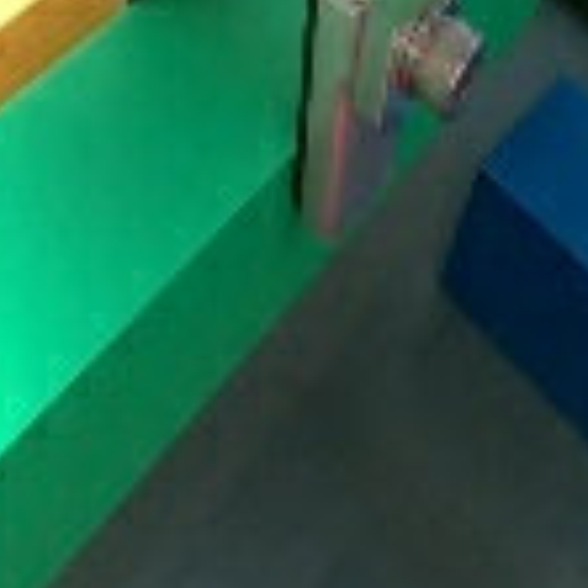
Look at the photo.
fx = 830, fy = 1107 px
Question: Tell me how far into the scene the spot at pixel x=267, y=490 sits, measured from the camera. Use centimetres. Format: JSON
Answer: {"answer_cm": 19.6}

Question: Tell me how far into the scene the spot at pixel x=145, y=394 sits, measured from the camera. Use centimetres. Format: JSON
Answer: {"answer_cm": 13.8}

Question: Tell me how far into the scene the spot at pixel x=182, y=452 sits, measured from the camera. Use centimetres. Format: JSON
Answer: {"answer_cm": 19.7}

Question: Tell me how far into the scene the spot at pixel x=188, y=166 sits, measured from the camera. Use centimetres. Format: JSON
Answer: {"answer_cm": 13.8}

